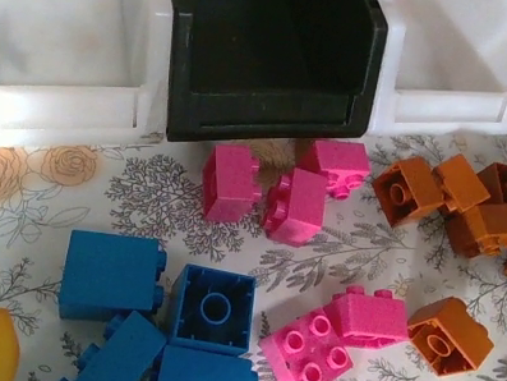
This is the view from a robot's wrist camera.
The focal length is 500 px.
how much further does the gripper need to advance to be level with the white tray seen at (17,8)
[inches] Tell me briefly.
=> 9.3 inches or so.
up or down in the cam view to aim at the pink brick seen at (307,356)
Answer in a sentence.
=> The gripper should go down.
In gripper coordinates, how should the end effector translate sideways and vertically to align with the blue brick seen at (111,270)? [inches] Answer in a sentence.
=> The gripper should go 2.5 inches to the left and 2.7 inches down.
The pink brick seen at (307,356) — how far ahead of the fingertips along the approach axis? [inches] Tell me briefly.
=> Estimated 3.8 inches.
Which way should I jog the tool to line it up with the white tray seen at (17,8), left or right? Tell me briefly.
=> Left, as far as I can tell.
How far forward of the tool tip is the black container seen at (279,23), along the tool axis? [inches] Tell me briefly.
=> 11.6 inches along the approach axis.
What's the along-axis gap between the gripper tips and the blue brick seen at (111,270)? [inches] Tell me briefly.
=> Around 3.9 inches forward.
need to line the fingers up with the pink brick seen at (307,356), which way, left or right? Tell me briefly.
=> Right!
